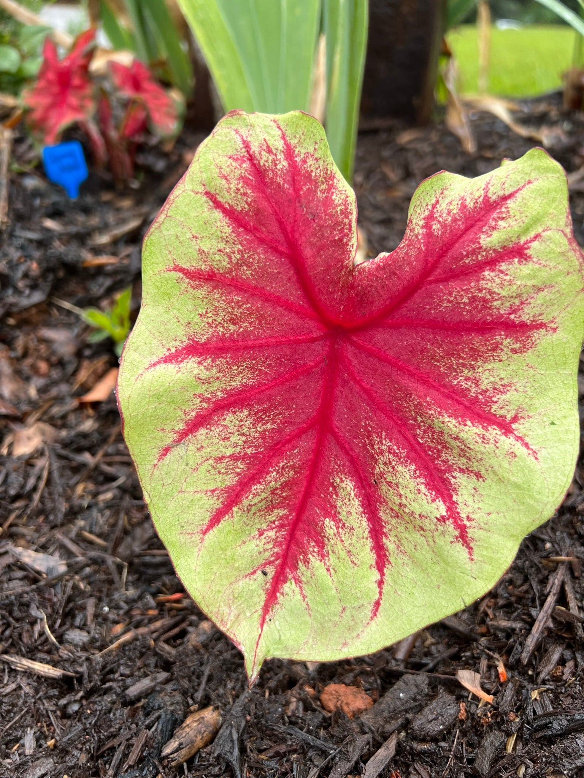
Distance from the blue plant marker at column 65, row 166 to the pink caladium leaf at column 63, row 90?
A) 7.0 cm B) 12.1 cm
A
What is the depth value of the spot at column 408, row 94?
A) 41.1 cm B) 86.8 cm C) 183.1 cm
B
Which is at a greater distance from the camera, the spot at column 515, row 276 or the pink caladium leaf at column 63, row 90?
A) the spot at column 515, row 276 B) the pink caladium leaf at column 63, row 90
B
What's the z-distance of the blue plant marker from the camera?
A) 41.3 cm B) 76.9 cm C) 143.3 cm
B
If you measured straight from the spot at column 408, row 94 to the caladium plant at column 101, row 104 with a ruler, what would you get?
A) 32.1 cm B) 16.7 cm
A
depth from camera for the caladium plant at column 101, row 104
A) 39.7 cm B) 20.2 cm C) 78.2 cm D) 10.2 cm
C
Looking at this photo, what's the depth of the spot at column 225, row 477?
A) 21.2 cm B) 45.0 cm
B
